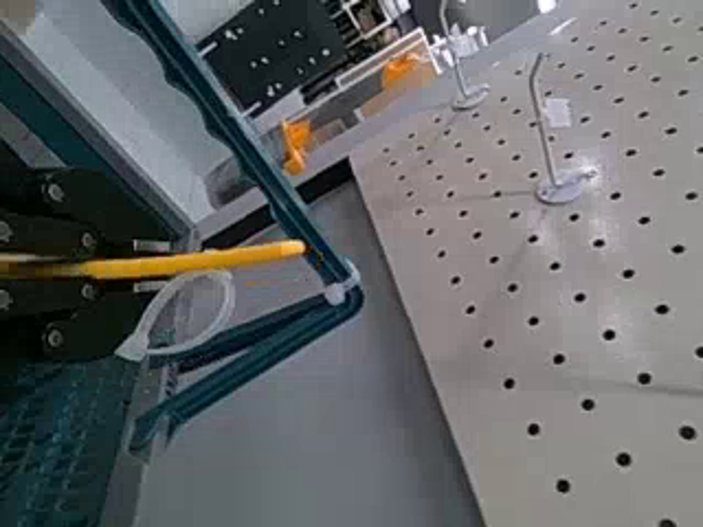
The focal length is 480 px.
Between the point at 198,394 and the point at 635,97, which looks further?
the point at 635,97

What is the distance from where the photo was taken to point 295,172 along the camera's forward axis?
434 millimetres

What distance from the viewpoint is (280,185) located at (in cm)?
17.3

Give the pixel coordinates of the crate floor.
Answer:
(25, 451)

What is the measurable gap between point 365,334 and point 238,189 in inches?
7.45

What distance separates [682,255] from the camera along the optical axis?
0.252 m

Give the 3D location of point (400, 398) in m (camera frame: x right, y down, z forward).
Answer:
(0.033, 0.091, 0.318)

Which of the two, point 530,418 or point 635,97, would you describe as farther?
point 635,97

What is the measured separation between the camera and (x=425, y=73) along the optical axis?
1.428 feet

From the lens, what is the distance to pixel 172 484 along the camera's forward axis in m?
0.370

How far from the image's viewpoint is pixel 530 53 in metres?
0.464

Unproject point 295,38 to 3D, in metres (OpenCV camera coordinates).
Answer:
(-0.497, -2.009, 4.240)

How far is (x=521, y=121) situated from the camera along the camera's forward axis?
398 mm

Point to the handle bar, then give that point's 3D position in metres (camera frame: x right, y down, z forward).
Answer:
(269,181), at (-0.029, -0.029, 0.171)

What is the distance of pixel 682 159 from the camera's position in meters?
0.293

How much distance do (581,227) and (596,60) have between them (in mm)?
196

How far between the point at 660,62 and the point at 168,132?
9.438 ft

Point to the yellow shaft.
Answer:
[141,262]

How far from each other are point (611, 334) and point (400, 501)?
15.0cm

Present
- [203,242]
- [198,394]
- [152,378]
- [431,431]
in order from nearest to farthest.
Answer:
[198,394]
[152,378]
[431,431]
[203,242]
